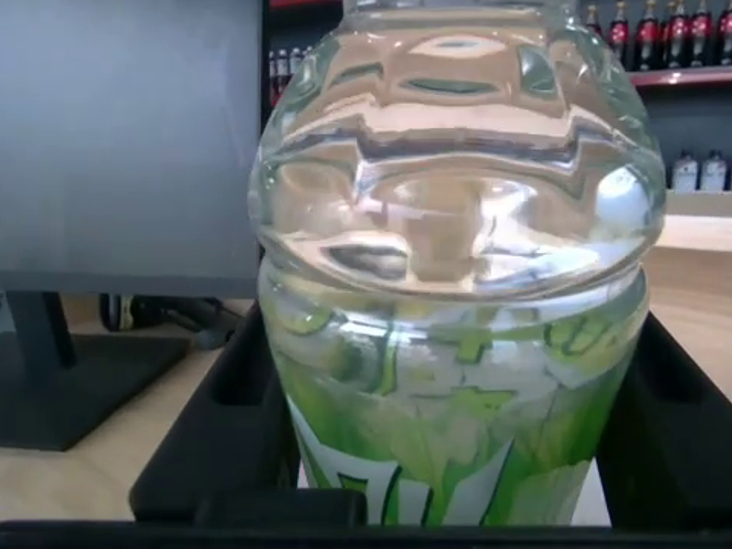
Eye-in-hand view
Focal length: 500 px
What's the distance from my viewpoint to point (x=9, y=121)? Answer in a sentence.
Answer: It's 16.6 inches away.
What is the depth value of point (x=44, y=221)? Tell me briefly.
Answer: About 16.7 inches.
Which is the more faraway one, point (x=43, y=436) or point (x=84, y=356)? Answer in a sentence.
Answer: The farther one is point (x=84, y=356).
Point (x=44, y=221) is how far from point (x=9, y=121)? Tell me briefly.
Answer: Looks like 3.3 inches.
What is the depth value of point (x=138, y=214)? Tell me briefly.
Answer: 16.0 inches from the camera.
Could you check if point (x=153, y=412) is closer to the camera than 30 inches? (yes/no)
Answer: Yes.
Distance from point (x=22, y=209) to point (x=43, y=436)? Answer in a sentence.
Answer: That's roughly 7.1 inches.
